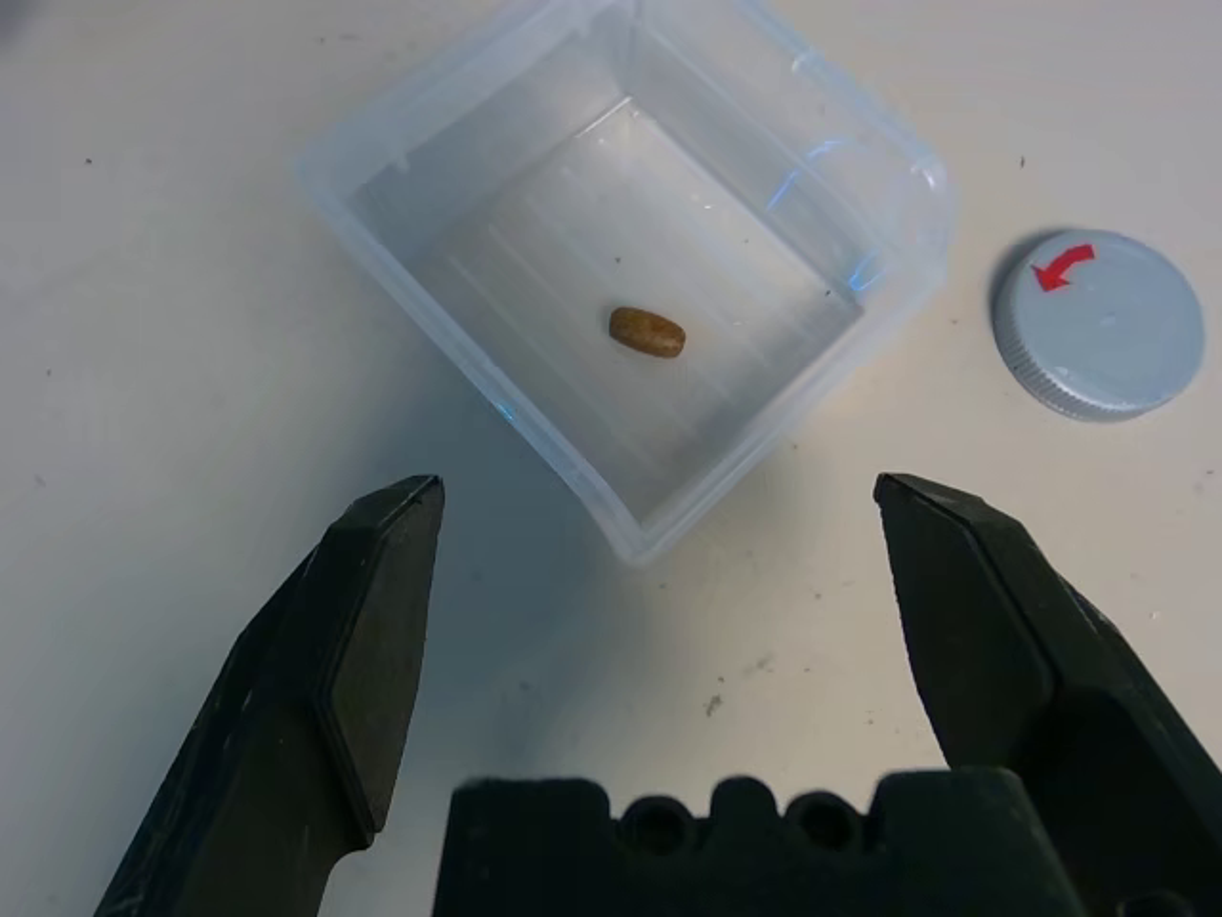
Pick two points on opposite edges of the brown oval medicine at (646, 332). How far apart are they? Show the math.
Real size ≈ 1.9 cm
Endpoints: (610, 320), (684, 345)
Size in pixels = √((684 − 610)² + (345 − 320)²) = 78 px
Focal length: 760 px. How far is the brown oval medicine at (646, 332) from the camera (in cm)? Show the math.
Depth = focal length × real size ÷ size in pixels = 760 × 1.9 ÷ 78 = 18.5 cm
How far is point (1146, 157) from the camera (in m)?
0.215
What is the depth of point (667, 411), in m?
0.184
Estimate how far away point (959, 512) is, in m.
0.100
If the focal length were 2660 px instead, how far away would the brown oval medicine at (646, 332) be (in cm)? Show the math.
Depth = focal length × real size ÷ size in pixels = 2660 × 1.9 ÷ 78 = 64.8 cm
